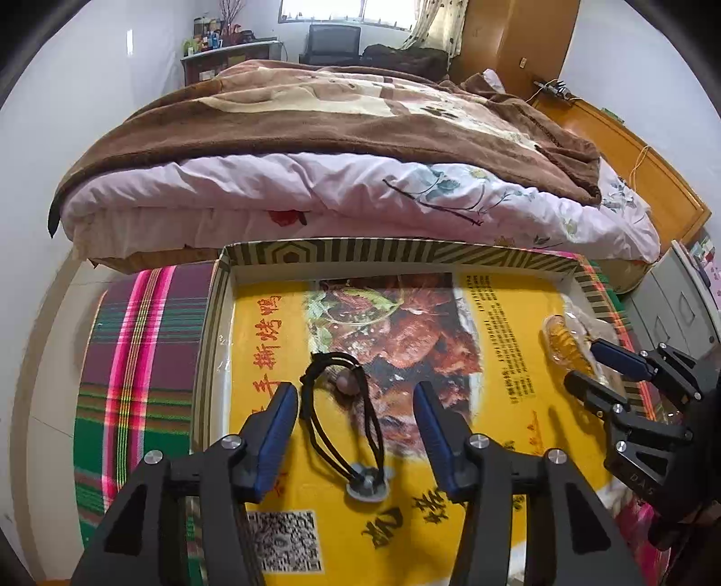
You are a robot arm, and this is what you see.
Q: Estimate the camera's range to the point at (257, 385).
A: Roughly 15.2 cm
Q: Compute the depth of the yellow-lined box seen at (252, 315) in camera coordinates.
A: Roughly 17.8 cm
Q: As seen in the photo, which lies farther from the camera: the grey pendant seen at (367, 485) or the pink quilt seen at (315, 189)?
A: The pink quilt
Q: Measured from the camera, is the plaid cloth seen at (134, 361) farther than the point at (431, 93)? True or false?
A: False
